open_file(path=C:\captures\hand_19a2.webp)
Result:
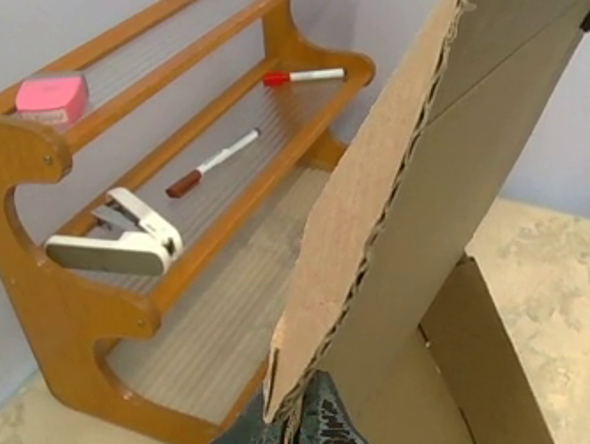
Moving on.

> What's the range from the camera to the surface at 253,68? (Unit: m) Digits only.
0.878
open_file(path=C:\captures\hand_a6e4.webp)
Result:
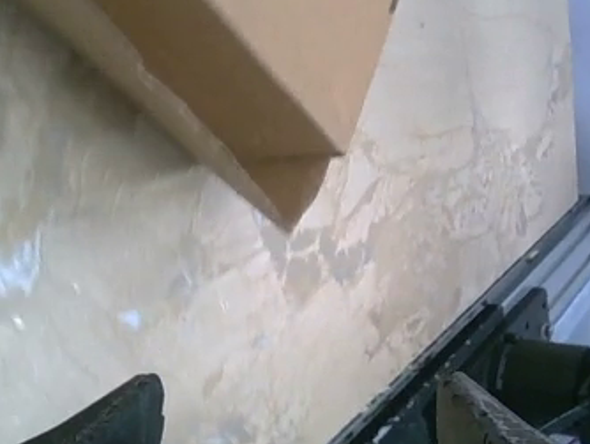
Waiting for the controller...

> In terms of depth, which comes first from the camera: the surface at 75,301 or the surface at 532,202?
surface at 75,301
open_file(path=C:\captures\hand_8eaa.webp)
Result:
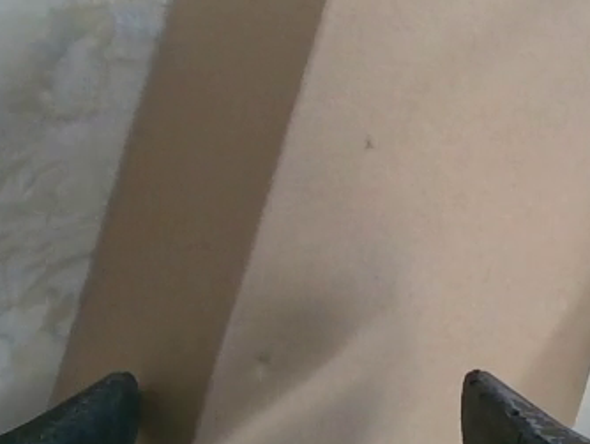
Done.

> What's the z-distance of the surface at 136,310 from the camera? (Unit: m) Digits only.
0.162
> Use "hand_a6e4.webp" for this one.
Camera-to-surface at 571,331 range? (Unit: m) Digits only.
0.627
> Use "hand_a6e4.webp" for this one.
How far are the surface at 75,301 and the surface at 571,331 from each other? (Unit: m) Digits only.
0.527
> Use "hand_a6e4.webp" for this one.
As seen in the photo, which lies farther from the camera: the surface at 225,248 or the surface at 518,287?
surface at 518,287
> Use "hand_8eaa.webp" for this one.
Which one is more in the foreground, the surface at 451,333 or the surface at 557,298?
surface at 451,333
